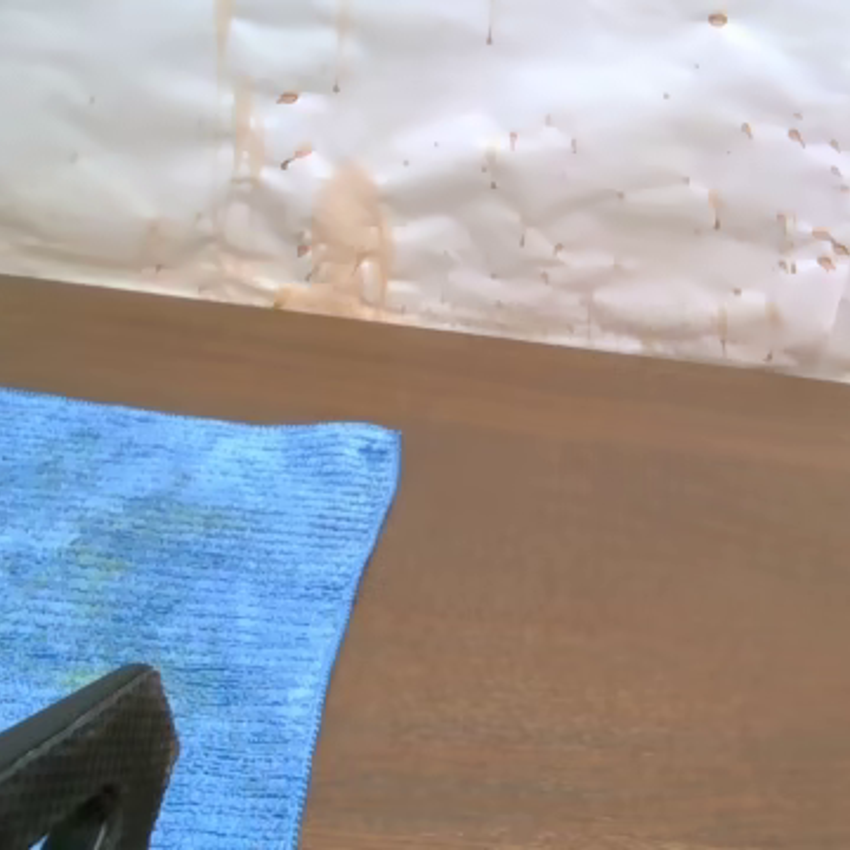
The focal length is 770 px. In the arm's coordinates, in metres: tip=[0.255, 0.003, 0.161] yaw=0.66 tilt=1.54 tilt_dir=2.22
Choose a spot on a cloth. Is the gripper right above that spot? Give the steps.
Cloth: pixel (36, 539)
Where the gripper would land: below the picture
Gap right in the picture ≈ -0.211 m
Gap up in the picture ≈ 0.197 m
Picture right, in the arm's axes = (cos(yaw), sin(yaw)) = (cos(0.66), sin(0.66)) = (0.790, 0.613)
Picture up, in the arm's axes = (-sin(yaw), cos(yaw)) = (-0.613, 0.790)
Move = gap right · picture right + gap up · picture up = -0.211 · (0.790, 0.613) + 0.197 · (-0.613, 0.790) = (-0.287, 0.026) m
Target = tip + move = (0.255, 0.003) + (-0.287, 0.026) = (-0.032, 0.029) m
Distance to move = √((-0.287)² + 0.026²) = 0.288 m
Lined up (within 0.02 m)? 0.288 ≥ 0.02, so no
